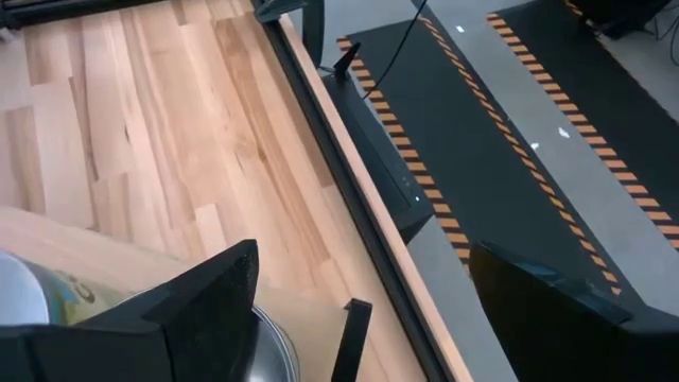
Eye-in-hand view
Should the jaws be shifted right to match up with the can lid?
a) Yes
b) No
b) No
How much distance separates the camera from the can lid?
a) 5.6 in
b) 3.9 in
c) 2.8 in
b) 3.9 in
